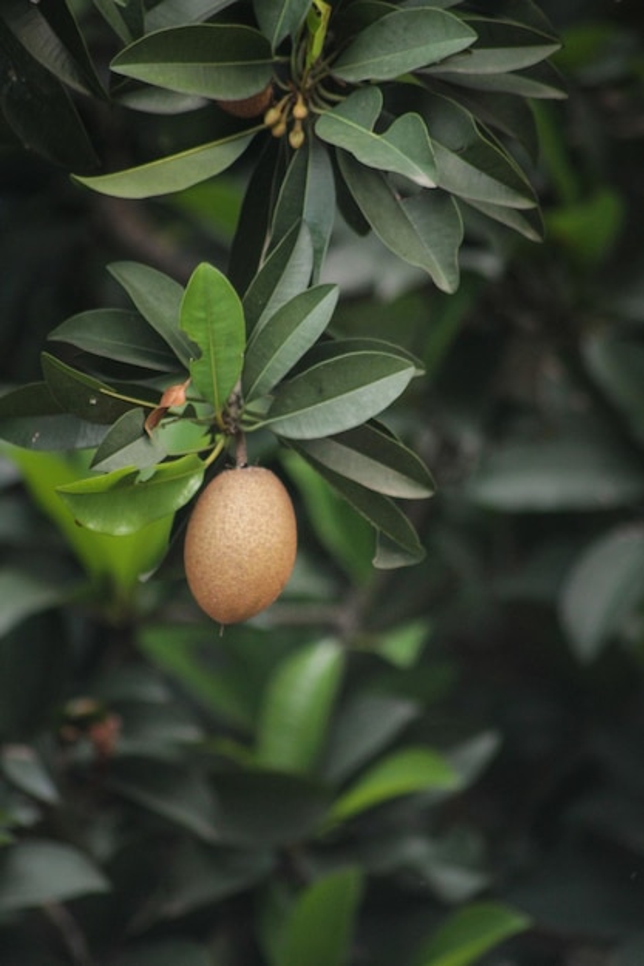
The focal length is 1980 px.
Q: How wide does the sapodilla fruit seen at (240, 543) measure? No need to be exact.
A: 5 cm
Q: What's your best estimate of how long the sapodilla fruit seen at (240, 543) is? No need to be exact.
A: 7 cm
